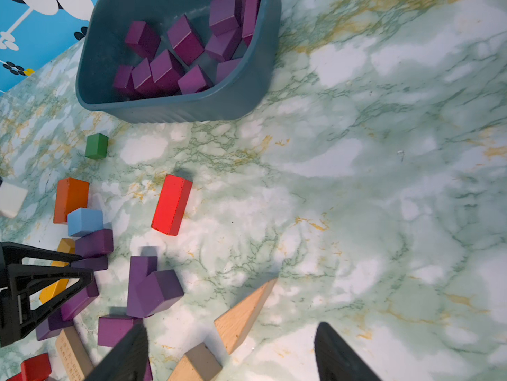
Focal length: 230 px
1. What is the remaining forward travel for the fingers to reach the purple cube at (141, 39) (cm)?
It's 29.6 cm.
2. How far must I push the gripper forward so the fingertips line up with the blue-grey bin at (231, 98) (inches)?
About 6.2 in along the axis.
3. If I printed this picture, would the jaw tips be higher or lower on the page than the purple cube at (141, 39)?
In the picture, the jaw tips appear lower than the purple cube at (141, 39).
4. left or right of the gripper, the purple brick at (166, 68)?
Left, no doubt.
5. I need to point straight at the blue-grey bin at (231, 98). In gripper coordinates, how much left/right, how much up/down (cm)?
It's 0.4 cm right and 7.3 cm up.
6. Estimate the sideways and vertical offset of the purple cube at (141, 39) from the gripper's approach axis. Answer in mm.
Go 112 mm left and 131 mm up.
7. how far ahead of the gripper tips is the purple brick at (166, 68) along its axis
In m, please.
Still 0.241 m.
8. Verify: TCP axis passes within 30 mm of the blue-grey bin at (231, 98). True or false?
false
